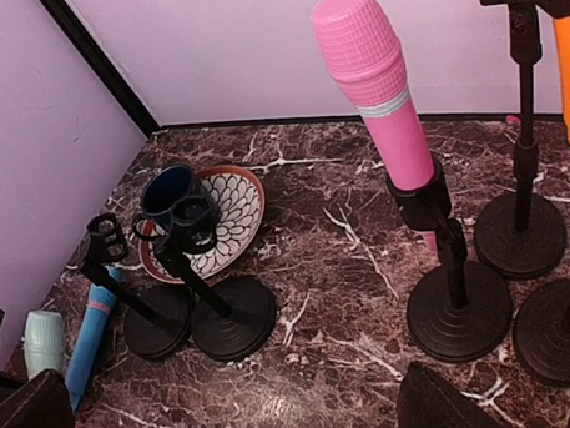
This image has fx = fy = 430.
Which way to the stand at (x=521, y=232) from the tool tip, left or right? Right
Estimate how much forward motion is left before the fingertips draw level with the stand at (x=521, y=232). 25.9 cm
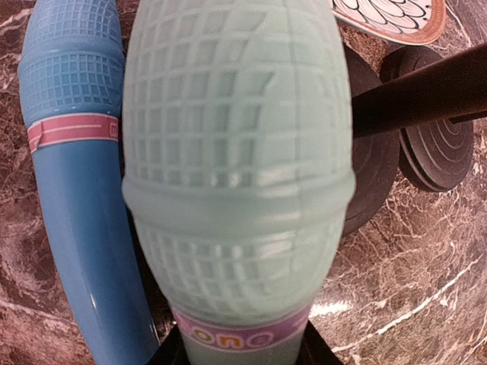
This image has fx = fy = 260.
Which way to the patterned plate at (x=408, y=22) from the tool tip, left or right? Right
Estimate how much forward motion is left before the fingertips draw level with the patterned plate at (x=408, y=22). 10.1 cm
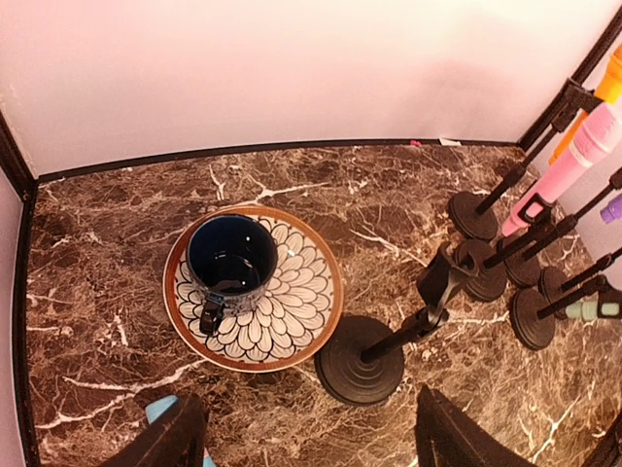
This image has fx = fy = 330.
Which way to the stand at (x=360, y=364) from the tool tip, left or right? Right
Estimate how much forward motion is left before the fingertips draw level with the patterned saucer at (x=293, y=321). 24.4 cm
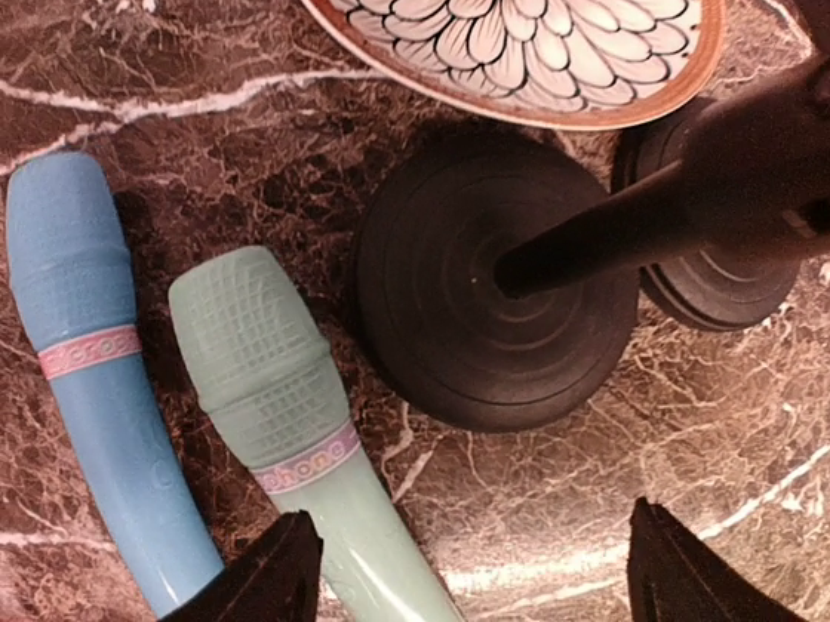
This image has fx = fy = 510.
Which way to the patterned plate at (x=608, y=37) from the tool tip, left or right? Right
Estimate how much forward motion is left before the fingertips draw level with the blue microphone at (x=70, y=259). 5.1 cm
